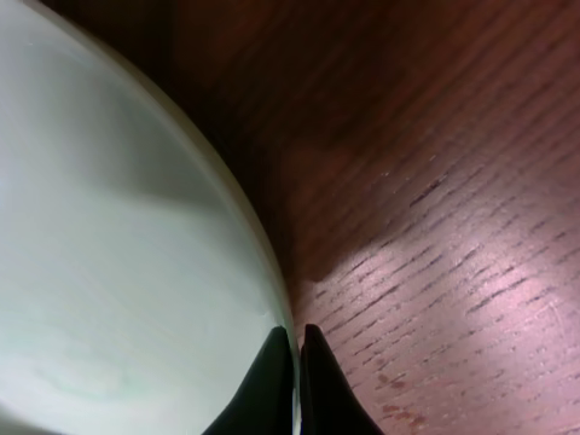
Of the surface at [500, 212] and the surface at [398, 387], the more remote from the camera is the surface at [398, 387].
The straight-line distance between the surface at [512, 251] and the surface at [386, 210] is 3.2 cm.
When the surface at [295, 249] and the surface at [566, 120] are compared by distance to the camera, the closer is the surface at [566, 120].
The real-world distance between the surface at [398, 387] and the surface at [500, 212] is approximately 6.5 cm.
From where the picture was taken, the surface at [386, 210] is about 9.5 cm away.
